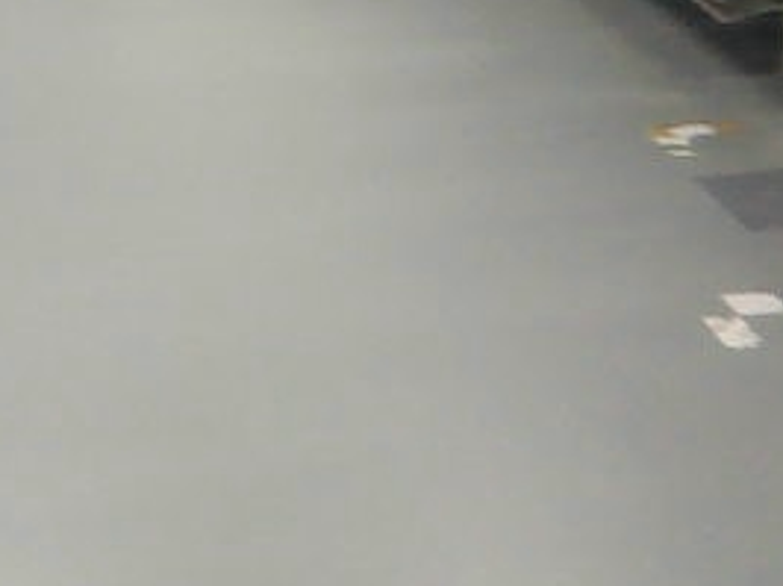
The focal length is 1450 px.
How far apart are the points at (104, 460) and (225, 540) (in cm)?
19.6
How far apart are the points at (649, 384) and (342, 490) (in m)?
0.413
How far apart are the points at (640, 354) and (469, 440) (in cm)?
28.4
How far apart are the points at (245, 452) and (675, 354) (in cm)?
53.5
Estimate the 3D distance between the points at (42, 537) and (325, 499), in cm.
29.7
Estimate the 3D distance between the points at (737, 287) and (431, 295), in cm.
40.1
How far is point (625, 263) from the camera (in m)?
1.934
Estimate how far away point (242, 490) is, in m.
1.551
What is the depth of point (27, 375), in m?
1.756
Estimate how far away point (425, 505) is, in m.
1.518
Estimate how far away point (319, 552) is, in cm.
146.0
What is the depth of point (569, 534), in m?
1.485
